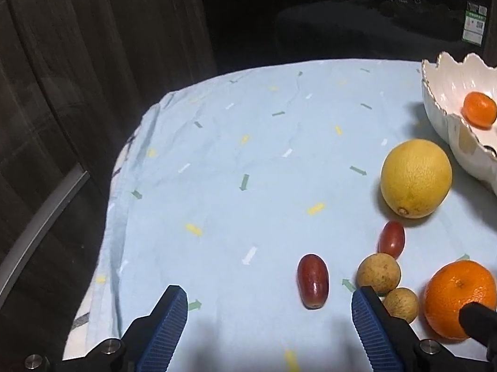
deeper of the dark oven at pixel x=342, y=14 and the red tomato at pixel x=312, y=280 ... the dark oven
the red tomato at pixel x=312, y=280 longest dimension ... 3.4 cm
